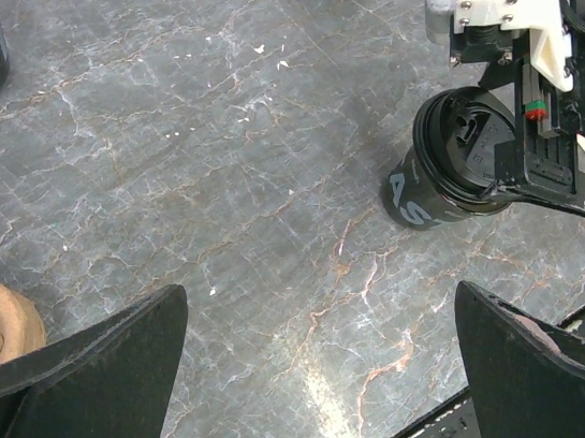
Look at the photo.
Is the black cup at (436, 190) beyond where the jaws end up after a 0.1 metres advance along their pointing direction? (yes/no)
Yes
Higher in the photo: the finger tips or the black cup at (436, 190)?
In the photo, the black cup at (436, 190) appears higher than the finger tips.
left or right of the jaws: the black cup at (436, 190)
Right, that's it.
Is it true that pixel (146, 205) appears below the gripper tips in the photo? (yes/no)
No.
